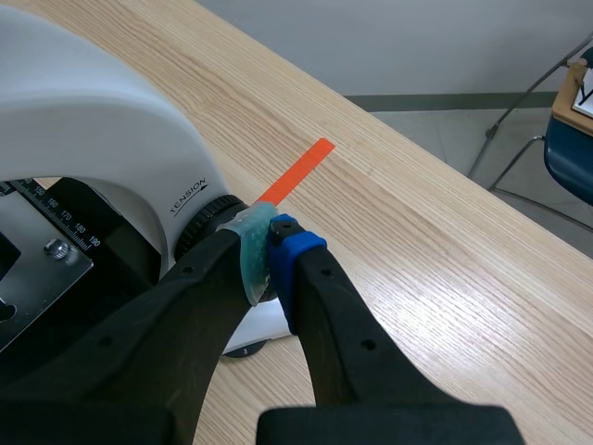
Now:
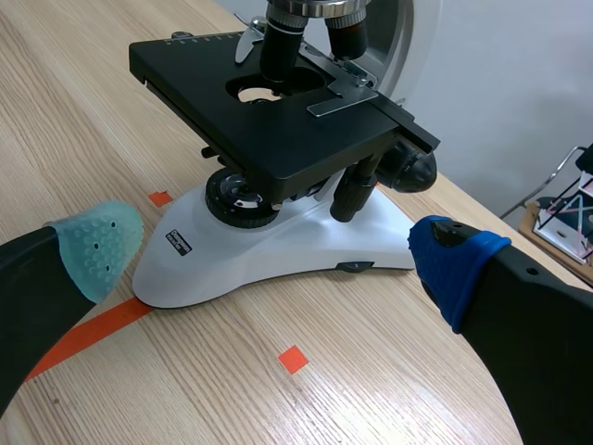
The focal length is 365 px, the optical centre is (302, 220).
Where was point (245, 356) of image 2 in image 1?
out of view
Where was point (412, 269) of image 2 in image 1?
hidden
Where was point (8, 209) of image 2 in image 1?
out of view
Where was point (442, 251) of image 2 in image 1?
on the gripper
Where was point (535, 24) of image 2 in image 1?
out of view
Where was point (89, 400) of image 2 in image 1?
out of view
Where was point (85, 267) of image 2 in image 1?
on the gripper
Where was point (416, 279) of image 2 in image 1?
hidden
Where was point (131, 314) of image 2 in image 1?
out of view
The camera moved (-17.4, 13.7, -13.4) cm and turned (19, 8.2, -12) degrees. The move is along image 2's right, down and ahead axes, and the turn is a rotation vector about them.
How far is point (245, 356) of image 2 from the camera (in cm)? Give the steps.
Same point in image 1: out of view, so can't triangulate
Depth ≈ 29.7 cm
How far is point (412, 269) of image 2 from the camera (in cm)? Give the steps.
Same point in image 1: hidden, so can't triangulate
Depth ≈ 41.2 cm
